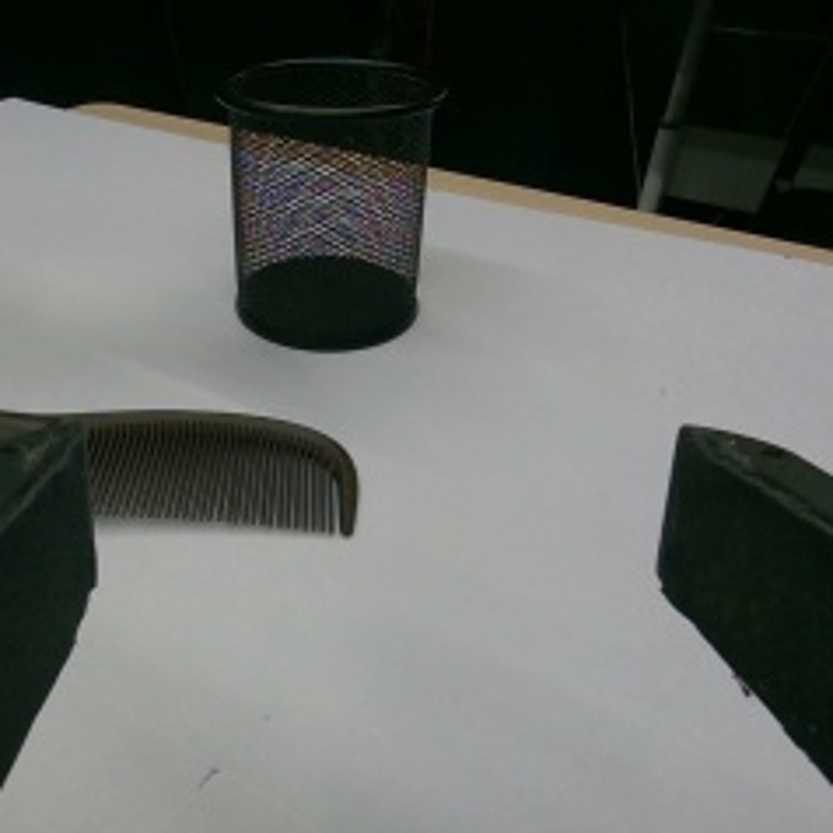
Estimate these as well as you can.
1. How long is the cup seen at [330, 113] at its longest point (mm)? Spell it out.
one hundred twenty-five millimetres
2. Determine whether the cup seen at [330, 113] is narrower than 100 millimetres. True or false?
true
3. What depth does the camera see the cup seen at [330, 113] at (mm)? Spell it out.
two hundred fifty-nine millimetres
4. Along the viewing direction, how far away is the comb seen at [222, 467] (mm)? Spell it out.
two hundred fifty-four millimetres
